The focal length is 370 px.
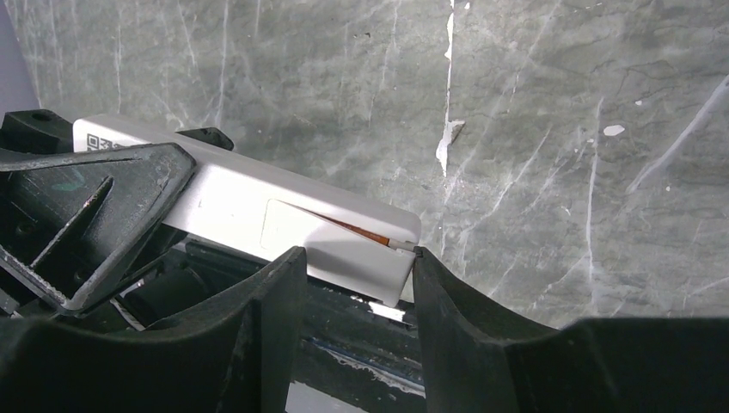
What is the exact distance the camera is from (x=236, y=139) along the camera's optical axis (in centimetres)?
30.6

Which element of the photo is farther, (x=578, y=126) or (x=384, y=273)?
(x=578, y=126)

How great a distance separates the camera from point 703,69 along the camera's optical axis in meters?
0.159

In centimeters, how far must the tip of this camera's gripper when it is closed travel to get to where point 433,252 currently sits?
11.6

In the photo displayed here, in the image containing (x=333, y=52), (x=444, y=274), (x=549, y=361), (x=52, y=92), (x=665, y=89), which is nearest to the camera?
(x=549, y=361)

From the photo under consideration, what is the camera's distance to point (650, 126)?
175 millimetres

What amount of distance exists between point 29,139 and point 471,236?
0.802 feet

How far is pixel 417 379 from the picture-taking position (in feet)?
0.968

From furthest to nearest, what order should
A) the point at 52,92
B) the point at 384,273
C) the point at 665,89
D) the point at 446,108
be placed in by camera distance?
1. the point at 52,92
2. the point at 446,108
3. the point at 665,89
4. the point at 384,273

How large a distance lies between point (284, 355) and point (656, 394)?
3.78 inches

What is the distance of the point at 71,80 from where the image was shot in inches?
15.55

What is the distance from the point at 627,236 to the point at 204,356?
0.211 metres

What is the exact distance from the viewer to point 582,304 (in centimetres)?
21.7

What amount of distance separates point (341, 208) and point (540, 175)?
123 mm

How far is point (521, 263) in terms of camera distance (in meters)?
0.227

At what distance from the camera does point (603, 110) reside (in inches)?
7.14

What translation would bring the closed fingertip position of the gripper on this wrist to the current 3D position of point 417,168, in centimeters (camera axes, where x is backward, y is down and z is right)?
(-8.9, -4.2, 3.5)

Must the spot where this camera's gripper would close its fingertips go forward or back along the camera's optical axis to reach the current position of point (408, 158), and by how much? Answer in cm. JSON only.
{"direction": "forward", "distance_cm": 9.0}

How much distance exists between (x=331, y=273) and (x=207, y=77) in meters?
0.228

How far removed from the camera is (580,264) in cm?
21.0

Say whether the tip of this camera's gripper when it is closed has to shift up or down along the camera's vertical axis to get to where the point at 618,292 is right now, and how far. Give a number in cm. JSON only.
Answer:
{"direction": "down", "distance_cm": 3.0}

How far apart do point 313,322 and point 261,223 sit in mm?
208

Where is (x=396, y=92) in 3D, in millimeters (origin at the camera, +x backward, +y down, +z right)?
(-228, -69, 16)

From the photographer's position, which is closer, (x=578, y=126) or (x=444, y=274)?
(x=444, y=274)

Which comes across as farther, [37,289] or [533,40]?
[533,40]

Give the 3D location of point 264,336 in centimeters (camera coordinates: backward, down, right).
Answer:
(-8.8, 3.1, -2.5)

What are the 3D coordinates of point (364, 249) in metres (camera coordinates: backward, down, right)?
(-0.146, 0.017, -0.003)
